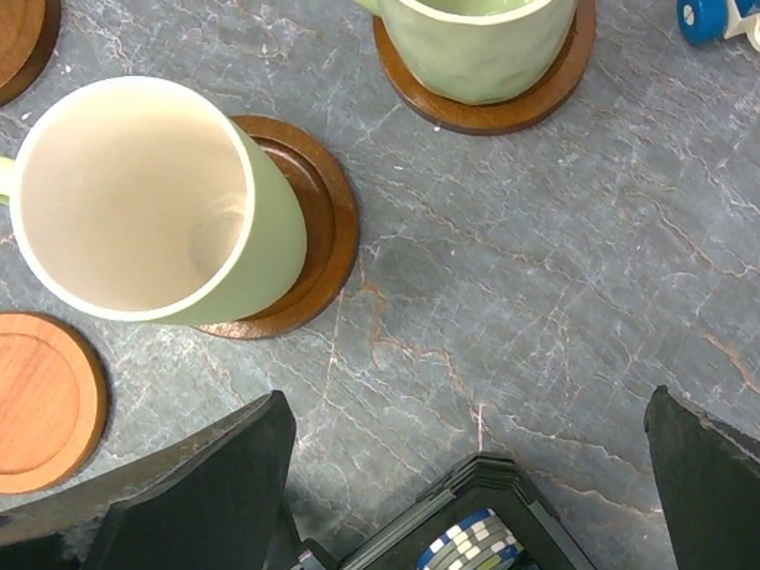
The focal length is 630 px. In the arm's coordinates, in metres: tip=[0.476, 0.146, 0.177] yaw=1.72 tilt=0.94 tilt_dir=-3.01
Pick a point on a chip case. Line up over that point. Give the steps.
Chip case: pixel (497, 480)
Spot straight below the gripper: (463, 386)
Error right in the picture ≈ 0.014 m
Error up in the picture ≈ -0.037 m
Picture right, in the arm's axes = (cos(yaw), sin(yaw)) = (cos(1.72), sin(1.72)) = (-0.149, 0.989)
Picture up, in the arm's axes = (-sin(yaw), cos(yaw)) = (-0.989, -0.149)
Move = error right * picture right + error up * picture up = 0.014 * (-0.149, 0.989) + (-0.037) * (-0.989, -0.149) = (0.035, 0.019) m
Goal = tip + move = (0.476, 0.146) + (0.035, 0.019) = (0.511, 0.165) m
Distance to move = sqrt(0.035^2 + 0.019^2) = 0.040 m
Already lined up (within 0.02 m)? 0.040 >= 0.02, so no
